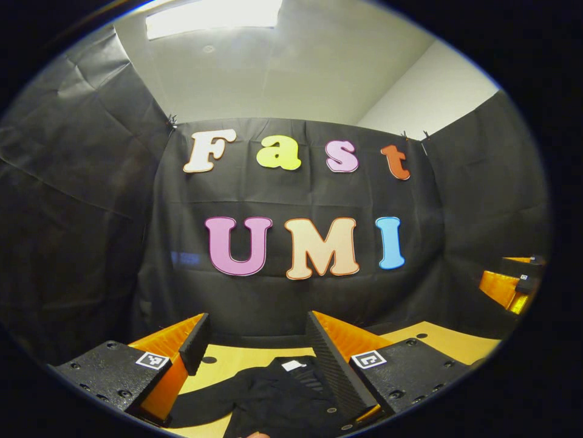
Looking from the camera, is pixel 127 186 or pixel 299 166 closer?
pixel 127 186

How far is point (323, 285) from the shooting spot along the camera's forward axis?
0.773 metres

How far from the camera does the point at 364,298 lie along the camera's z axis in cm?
76.0

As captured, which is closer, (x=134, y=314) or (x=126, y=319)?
(x=126, y=319)

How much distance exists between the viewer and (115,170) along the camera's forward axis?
0.481 m

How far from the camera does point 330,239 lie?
82.1 centimetres

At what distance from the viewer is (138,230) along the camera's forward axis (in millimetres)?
680

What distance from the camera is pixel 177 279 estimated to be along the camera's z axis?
732 mm

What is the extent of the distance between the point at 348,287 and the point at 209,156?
1014 millimetres

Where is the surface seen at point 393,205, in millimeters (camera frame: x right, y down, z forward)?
(523, -78, 878)

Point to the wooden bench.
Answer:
(443, 340)

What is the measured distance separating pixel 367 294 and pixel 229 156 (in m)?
1.020

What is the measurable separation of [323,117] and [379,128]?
0.877 m

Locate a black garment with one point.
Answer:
[272, 395]

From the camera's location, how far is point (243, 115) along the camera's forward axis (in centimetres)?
236.5

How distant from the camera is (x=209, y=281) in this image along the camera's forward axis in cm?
74.1

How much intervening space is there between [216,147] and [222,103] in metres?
1.814

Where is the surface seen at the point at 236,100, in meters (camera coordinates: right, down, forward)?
(-0.653, -1.801, 2.040)
